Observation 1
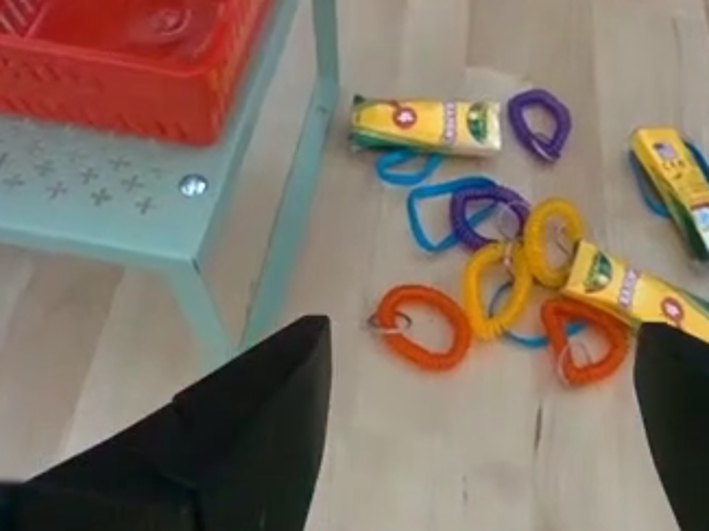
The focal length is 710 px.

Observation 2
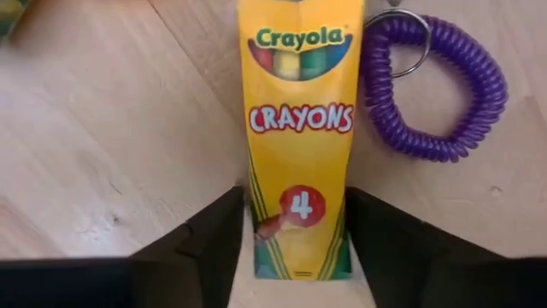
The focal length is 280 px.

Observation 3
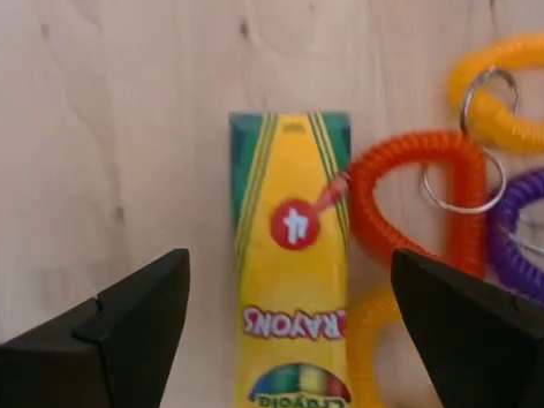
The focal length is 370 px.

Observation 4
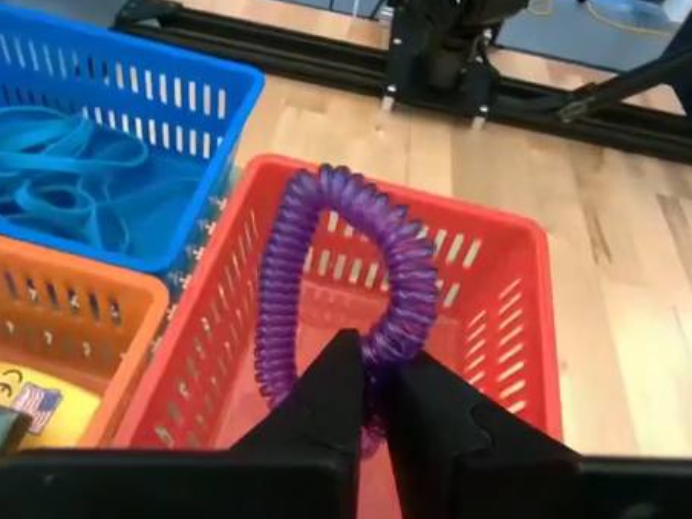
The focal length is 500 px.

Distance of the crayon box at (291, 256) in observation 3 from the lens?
10.5cm
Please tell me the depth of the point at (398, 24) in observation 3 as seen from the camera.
13.1cm
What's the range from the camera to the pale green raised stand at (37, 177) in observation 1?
26.0cm
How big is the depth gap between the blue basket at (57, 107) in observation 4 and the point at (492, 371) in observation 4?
5.1cm
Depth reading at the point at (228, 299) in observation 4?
17.9cm
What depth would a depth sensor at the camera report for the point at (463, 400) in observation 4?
7.4cm
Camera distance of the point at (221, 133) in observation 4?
23.8cm
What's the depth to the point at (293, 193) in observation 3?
10.5cm
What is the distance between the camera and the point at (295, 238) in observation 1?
42.3cm
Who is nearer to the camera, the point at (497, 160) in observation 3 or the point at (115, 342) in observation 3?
the point at (115, 342) in observation 3
